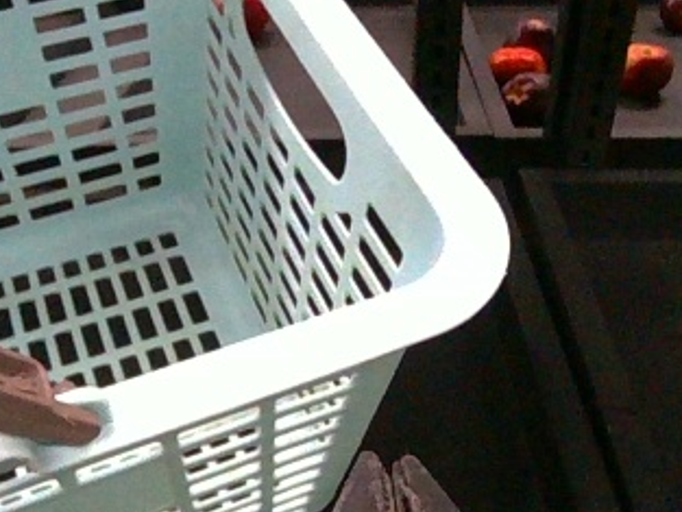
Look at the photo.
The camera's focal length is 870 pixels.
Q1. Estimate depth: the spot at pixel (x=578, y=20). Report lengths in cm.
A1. 86 cm.

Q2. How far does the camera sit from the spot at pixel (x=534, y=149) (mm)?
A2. 968 mm.

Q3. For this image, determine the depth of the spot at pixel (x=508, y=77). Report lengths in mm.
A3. 1185 mm.

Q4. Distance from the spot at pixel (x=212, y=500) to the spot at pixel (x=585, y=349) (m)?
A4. 0.45 m.

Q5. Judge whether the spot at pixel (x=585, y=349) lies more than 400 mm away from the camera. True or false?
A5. True.

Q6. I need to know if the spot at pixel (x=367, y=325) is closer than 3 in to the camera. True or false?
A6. False.

